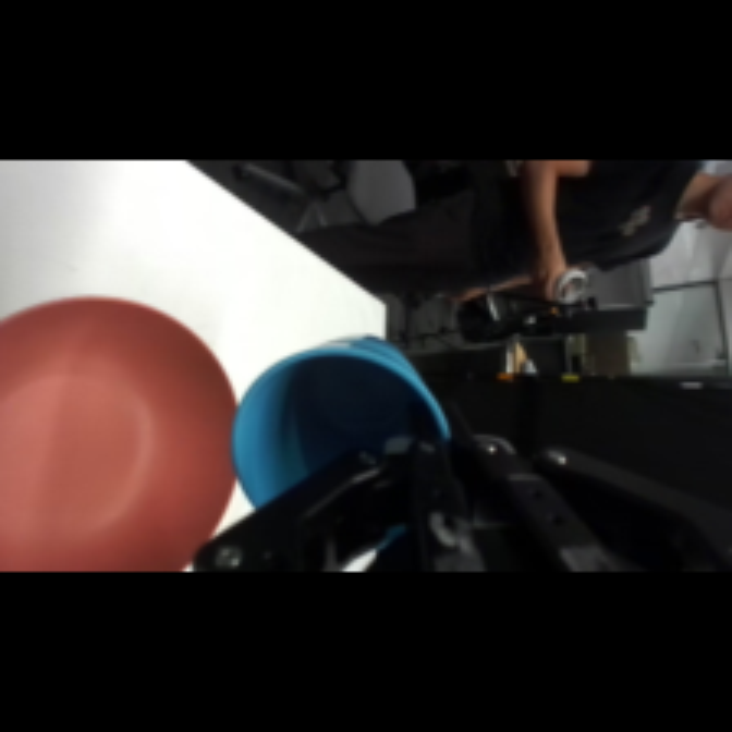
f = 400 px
Query: From the blue cup seen at column 334, row 419, how far is the pink bowl seen at column 106, row 432 in centimeters?
Result: 16.8 cm
Query: From the spot at column 21, row 243, how far is the spot at column 191, row 269 in centimeters?
Result: 11.7 cm
Query: From the spot at column 308, row 410, how far is the spot at column 321, row 397 in centimeters?
Result: 0.9 cm
Query: From the spot at column 308, row 338, how far is the spot at column 338, row 397 in centimeters?
Result: 28.7 cm
Query: Can you tell if the pink bowl seen at column 106, row 432 is closer to the camera than the blue cup seen at column 334, row 419?
Result: no
Query: farther from camera: the spot at column 21, row 243 or the spot at column 321, row 397?
Result: the spot at column 21, row 243
Query: Range to the spot at column 338, row 397 in centimeters?
Result: 19.4 cm
Query: Please report the distance between the lens and the spot at column 191, row 269. [centimeters]
Result: 33.9 cm
